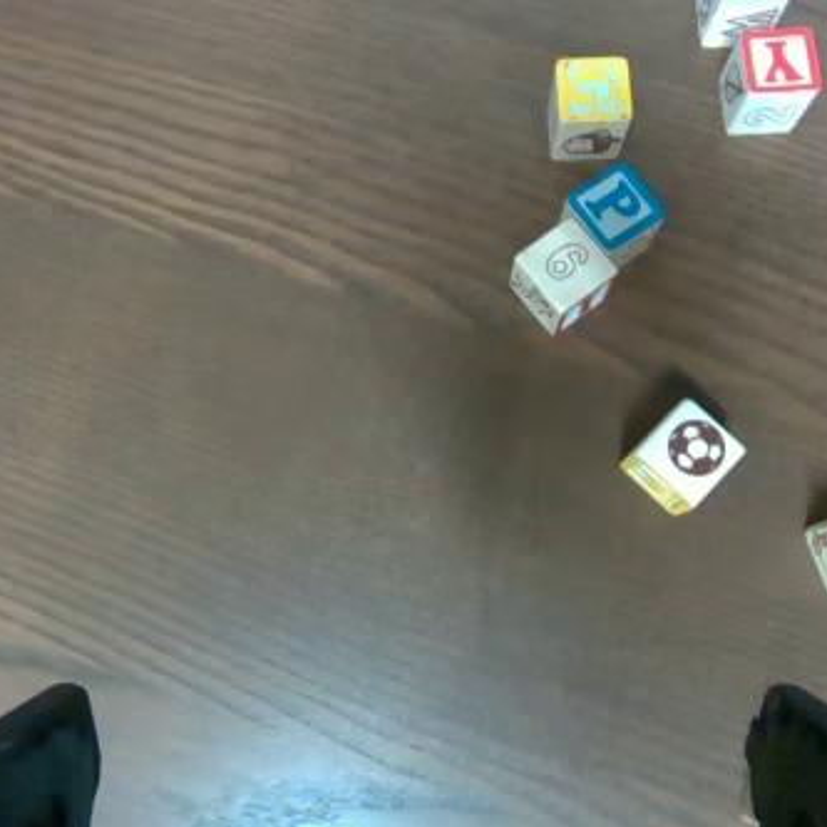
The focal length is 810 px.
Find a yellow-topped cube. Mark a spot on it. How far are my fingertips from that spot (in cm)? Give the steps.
Where the fingertips would meet: pixel (406, 733), depth ~ 9.5 cm
Yellow-topped cube: pixel (589, 103), depth ~ 33.4 cm
Forward = object depth - fingertip depth = 33.4 - 9.5 = 23.9 cm
Right of the fingertips ~ 7.4 cm
Down from the fingertips ~ -17.7 cm
Distance = sqrt(forward**2 + right**2 + down**2) = sqrt(23.9**2 + 7.4**2 + (-17.7)**2) = 30.6 cm
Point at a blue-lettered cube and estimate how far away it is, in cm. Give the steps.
Position in the image: (617, 209)
Opposite edges: (586, 181), (649, 245)
Size in pixels = sqrt((649 - 586)**2 + (245 - 181)**2) = 90 px
Actual size ~ 3.6 cm
Distance from the camera = focal length * actual size / size in pixels = 810 * 3.6 / 90 = 32.4 cm
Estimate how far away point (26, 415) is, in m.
0.348
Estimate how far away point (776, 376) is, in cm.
33.8
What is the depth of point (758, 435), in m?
0.333
